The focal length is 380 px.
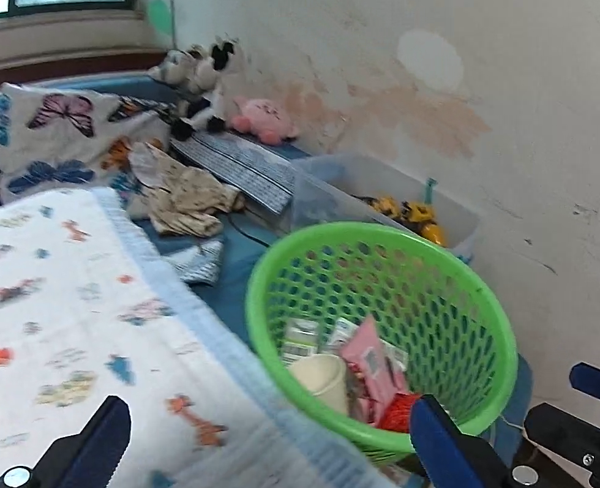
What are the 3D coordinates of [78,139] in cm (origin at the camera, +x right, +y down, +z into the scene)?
(-63.2, -32.7, 93.9)

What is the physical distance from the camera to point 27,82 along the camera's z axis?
3.448 feet

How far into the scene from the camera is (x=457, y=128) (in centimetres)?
87.5

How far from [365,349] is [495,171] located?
678mm

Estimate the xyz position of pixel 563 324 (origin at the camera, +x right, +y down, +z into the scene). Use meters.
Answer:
(0.681, 0.174, 0.779)

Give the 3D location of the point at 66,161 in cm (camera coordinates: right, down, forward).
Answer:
(-65.5, -25.8, 91.5)

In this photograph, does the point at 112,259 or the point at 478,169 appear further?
the point at 478,169

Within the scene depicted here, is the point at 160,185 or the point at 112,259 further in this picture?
the point at 160,185

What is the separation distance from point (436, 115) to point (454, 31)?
238mm

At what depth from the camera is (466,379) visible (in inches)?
14.49

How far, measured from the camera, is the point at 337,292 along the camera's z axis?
47.4 centimetres

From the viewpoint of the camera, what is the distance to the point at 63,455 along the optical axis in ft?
0.21

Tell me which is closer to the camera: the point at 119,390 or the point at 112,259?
the point at 119,390

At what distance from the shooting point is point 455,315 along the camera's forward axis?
41.9cm

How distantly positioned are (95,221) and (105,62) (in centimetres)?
123.9

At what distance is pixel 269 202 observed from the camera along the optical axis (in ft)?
3.36

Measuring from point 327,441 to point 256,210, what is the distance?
2.960ft

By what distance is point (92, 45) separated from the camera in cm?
148.1

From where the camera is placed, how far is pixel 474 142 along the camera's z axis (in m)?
0.85

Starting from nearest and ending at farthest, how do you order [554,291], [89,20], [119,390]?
[119,390]
[554,291]
[89,20]

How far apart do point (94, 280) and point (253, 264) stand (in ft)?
1.97

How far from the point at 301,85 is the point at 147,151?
1.724 feet

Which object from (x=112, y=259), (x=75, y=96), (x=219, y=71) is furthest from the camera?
(x=219, y=71)
